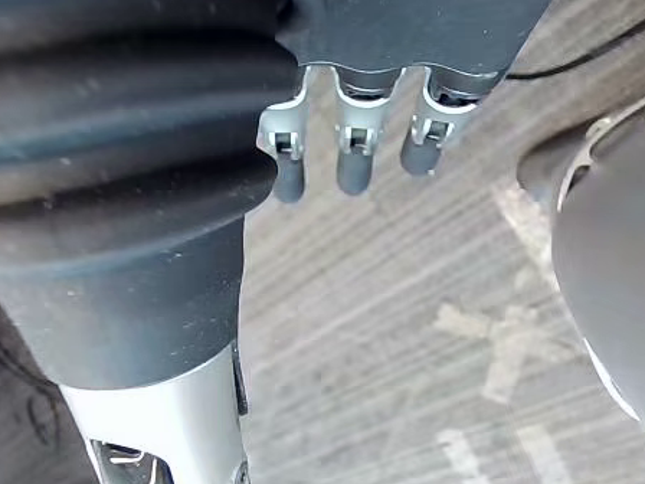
closer one? the point at (278,123) / the point at (269,25) the point at (269,25)
hey which is further back, the point at (123,187) or the point at (425,323) the point at (425,323)
Now find how far the point at (278,123) is from the point at (269,25). 10.5cm
So how far away from us is the point at (232,455) in this picture? 6.9cm
How much distance separates the camera from the point at (474,219)? 63.0cm
